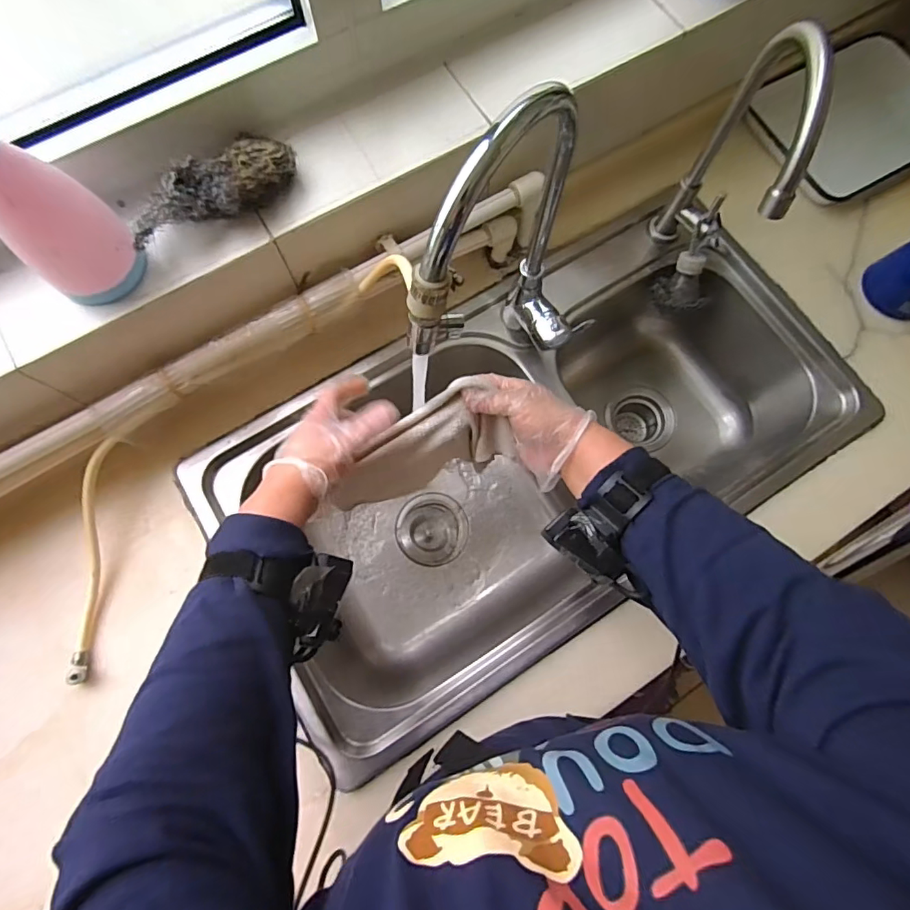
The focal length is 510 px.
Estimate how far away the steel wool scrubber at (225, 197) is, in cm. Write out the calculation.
Endpoints: (135, 220), (296, 170)
Physical size ≈ 15.4 cm
Apparent size = √((296 − 135)² + (220 − 170)²) = 169 px
Distance = focal length × physical size ÷ apparent size = 510 × 15.4 ÷ 169 = 46.5 cm
